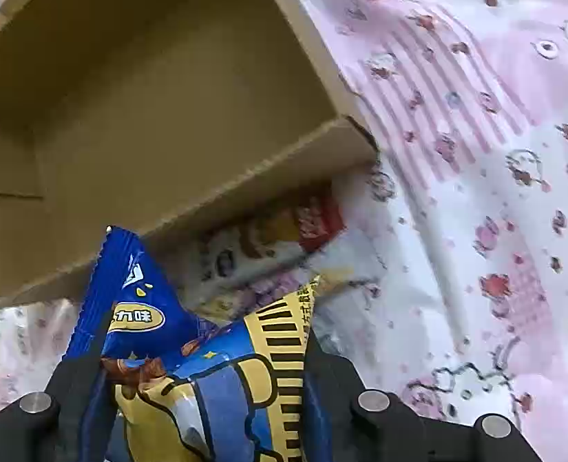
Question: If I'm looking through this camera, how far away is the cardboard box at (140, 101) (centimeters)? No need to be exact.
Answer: 29

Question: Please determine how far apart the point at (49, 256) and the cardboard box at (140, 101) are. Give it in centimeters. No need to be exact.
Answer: 15

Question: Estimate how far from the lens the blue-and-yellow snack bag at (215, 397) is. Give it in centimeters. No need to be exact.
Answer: 9

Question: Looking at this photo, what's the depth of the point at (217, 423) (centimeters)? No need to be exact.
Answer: 9

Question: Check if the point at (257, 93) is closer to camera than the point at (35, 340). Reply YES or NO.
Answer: YES

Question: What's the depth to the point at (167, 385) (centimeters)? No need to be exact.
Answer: 9

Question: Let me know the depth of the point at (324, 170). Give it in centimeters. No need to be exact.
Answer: 21

